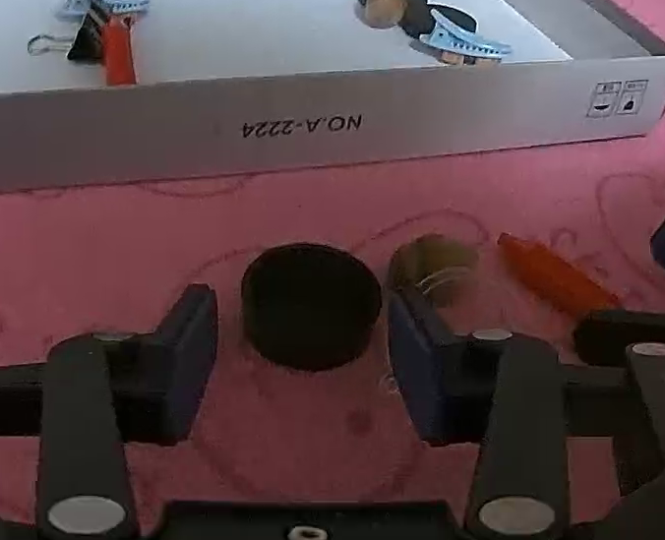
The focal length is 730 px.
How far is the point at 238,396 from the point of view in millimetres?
168

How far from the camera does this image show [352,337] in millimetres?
174

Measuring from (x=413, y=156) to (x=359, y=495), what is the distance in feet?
0.41

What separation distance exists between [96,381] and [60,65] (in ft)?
0.69

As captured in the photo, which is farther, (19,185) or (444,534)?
(19,185)

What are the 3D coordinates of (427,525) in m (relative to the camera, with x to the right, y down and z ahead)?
(0.009, 0.024, 0.065)

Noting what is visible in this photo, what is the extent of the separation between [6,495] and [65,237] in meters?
0.08

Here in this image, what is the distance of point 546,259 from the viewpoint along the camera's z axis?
0.668ft

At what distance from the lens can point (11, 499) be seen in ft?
0.45

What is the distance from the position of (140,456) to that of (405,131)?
0.442 ft

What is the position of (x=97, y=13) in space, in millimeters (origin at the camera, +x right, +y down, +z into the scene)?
(-93, -99, 266)

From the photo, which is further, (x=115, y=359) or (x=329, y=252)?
(x=329, y=252)

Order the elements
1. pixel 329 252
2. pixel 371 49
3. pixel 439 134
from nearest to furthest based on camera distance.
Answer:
pixel 329 252, pixel 439 134, pixel 371 49

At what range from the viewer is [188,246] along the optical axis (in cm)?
20.2

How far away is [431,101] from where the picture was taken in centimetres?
22.9

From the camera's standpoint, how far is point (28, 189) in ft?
0.68

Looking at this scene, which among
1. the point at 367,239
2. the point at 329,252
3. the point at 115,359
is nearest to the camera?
the point at 115,359

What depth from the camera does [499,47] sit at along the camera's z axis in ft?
0.97

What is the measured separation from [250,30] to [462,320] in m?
0.17

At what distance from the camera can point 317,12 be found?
32.2 cm

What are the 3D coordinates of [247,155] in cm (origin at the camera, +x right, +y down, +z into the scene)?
(-2.6, -3.5, 22.2)

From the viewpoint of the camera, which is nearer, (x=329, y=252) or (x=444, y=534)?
(x=444, y=534)
